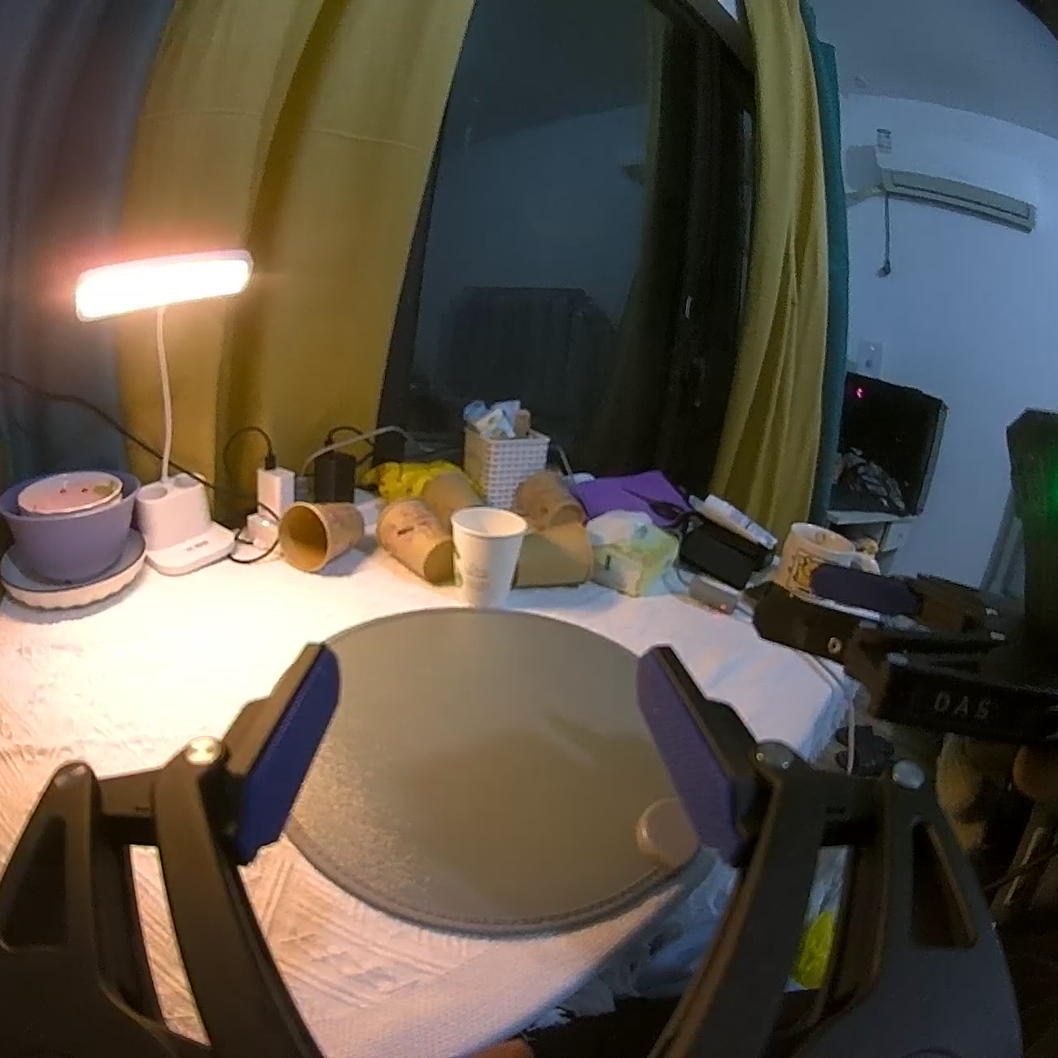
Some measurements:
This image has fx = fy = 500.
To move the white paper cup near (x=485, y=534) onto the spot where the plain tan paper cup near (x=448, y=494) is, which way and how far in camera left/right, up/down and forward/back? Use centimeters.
left 4.6 cm; up 4.8 cm; forward 18.3 cm
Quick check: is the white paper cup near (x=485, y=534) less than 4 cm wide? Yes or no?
no
